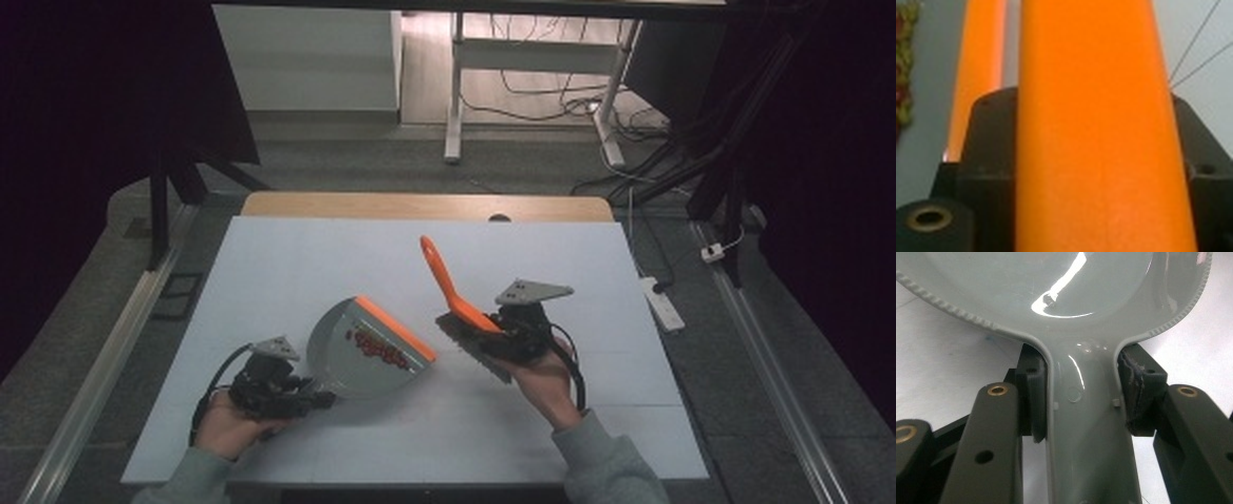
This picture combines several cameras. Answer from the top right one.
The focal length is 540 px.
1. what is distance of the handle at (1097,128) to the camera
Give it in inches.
around 3.1 in
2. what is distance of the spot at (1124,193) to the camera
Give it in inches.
around 2.9 in
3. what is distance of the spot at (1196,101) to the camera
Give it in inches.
around 9.6 in
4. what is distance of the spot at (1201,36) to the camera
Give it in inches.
around 10.5 in
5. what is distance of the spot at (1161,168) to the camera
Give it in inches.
around 3.0 in
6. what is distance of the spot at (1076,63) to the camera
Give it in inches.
around 3.3 in
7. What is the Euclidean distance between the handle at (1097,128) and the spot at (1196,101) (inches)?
around 6.8 in
